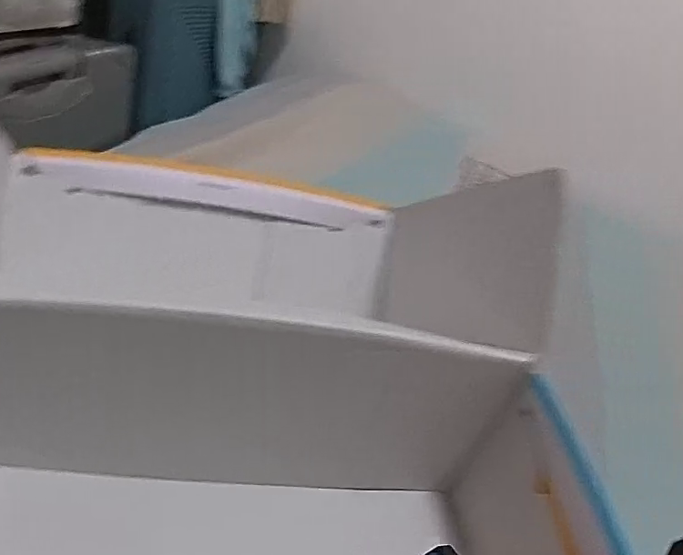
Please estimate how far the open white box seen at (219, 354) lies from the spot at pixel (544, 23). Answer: 115.8 cm
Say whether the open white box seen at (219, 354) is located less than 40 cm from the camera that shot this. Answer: Yes
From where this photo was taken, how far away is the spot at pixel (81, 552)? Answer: 23.5 cm
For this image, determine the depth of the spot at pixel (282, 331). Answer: 25.7 cm
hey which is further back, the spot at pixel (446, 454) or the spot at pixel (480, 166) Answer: The spot at pixel (480, 166)
